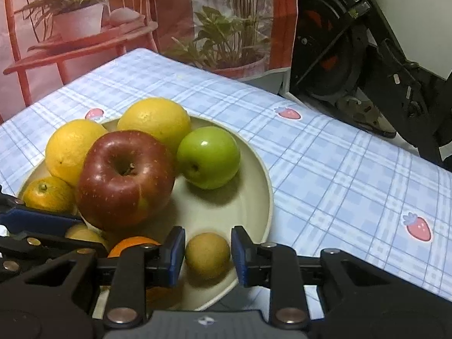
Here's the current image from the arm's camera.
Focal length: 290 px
[request] Set the gripper width for the red apple at (127, 178): how wide is it? Reply in plain English.
[reply] 56 mm wide.
[request] How much distance lies between the green apple at (208, 154) and the red apple at (127, 178), point to point? Reply in plain English.
[reply] Best guess: 59 mm.
[request] Determine the physical width of the green apple at (208, 154). Reply in plain English.
[reply] 44 mm
